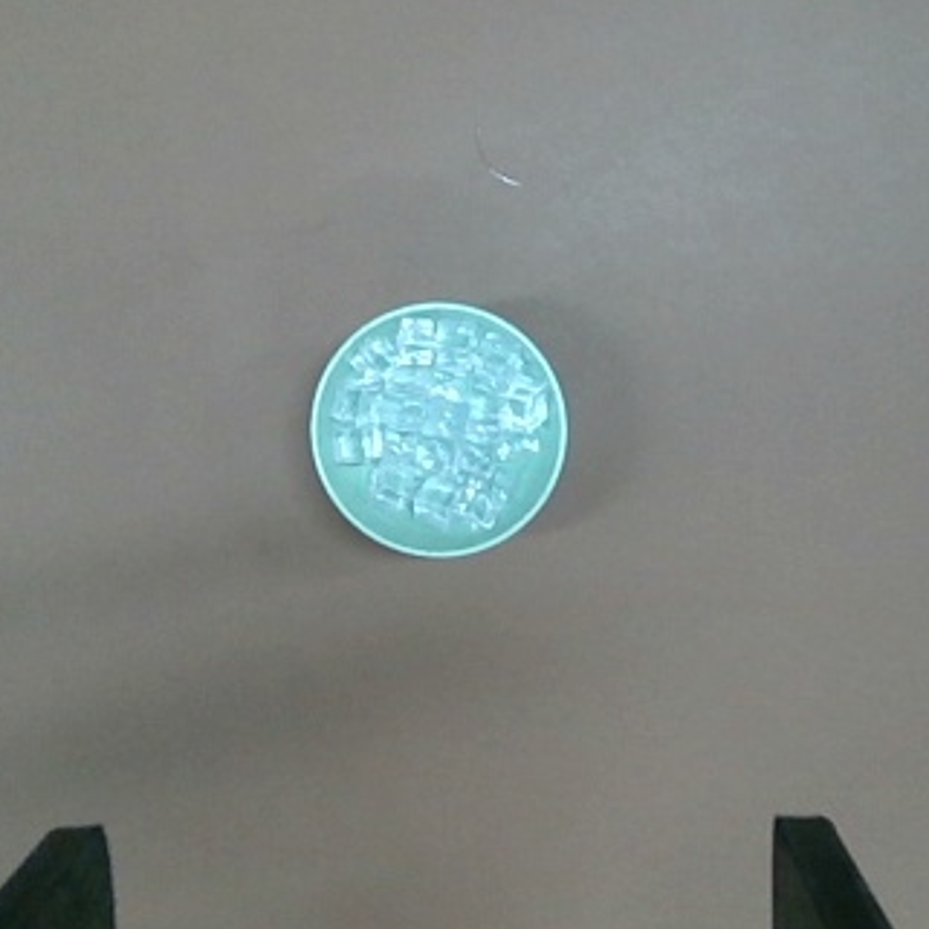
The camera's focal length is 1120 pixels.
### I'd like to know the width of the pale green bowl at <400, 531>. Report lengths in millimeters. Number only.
134

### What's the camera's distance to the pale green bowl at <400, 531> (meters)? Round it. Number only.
0.60

